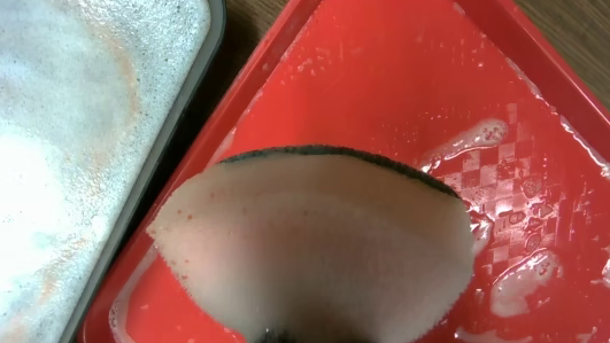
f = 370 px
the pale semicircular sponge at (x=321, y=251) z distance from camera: 0.072 meters
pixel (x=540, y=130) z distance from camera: 0.224 meters
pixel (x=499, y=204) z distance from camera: 0.238 meters
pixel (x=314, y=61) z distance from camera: 0.189 meters
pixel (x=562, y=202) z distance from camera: 0.246 meters
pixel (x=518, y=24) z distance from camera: 0.192 meters
